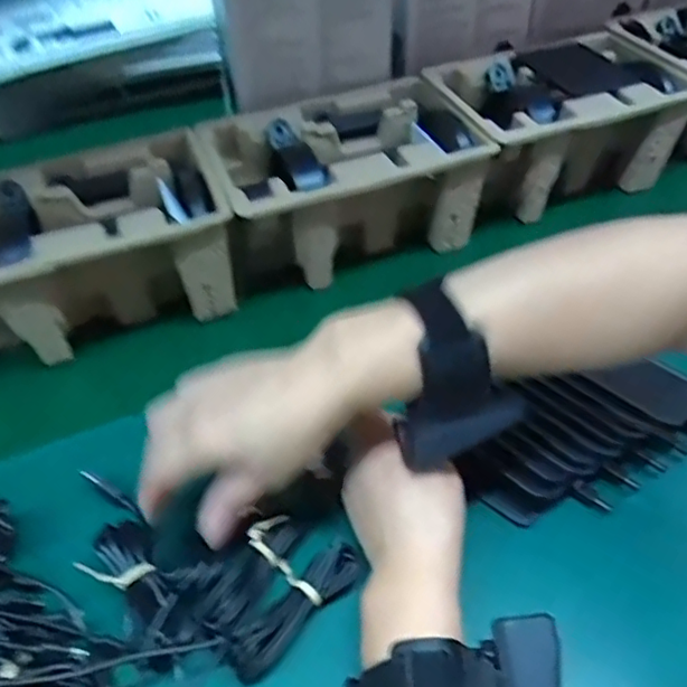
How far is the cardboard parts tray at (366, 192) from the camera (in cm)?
58.5
